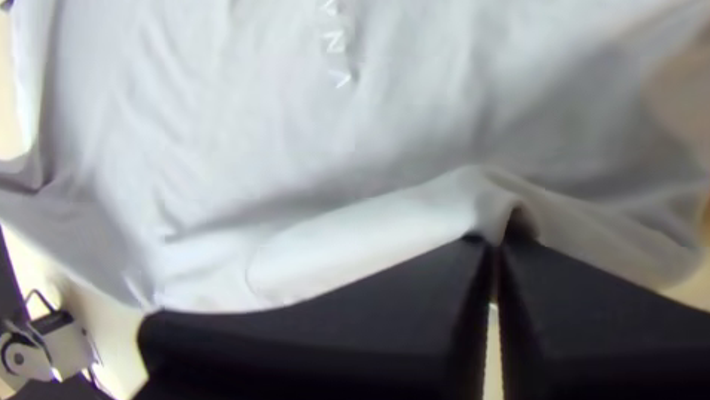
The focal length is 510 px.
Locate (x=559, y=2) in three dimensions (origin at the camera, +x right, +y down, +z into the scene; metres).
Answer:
(0.068, -0.067, 0.155)

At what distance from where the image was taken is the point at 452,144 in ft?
0.639

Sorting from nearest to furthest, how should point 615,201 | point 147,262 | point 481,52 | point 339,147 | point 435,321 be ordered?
point 435,321, point 615,201, point 481,52, point 339,147, point 147,262

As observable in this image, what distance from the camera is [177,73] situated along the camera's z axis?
281 mm

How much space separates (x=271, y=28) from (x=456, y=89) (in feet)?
0.324

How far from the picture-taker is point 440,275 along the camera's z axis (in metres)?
0.075

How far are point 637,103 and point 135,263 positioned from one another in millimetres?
353

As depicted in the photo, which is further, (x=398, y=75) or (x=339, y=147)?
(x=339, y=147)

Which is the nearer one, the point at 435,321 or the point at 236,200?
the point at 435,321

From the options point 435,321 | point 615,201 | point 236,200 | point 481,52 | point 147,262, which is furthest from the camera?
point 147,262

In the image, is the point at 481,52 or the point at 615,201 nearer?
the point at 615,201

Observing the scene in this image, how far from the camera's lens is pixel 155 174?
324 mm

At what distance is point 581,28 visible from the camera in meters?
0.153

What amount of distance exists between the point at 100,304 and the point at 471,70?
449 mm

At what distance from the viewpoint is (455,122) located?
0.191 meters

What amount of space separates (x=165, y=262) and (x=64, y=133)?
0.172 meters

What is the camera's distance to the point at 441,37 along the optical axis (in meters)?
0.184

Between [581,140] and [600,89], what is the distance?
0.019 m

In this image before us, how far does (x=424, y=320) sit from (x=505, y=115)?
139 mm

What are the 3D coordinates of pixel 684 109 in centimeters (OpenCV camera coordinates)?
(10.7, -2.7, 14.0)

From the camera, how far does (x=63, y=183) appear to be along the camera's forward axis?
1.355 ft

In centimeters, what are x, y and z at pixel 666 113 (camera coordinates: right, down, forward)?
(10.1, -2.6, 14.4)

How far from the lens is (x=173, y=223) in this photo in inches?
12.88
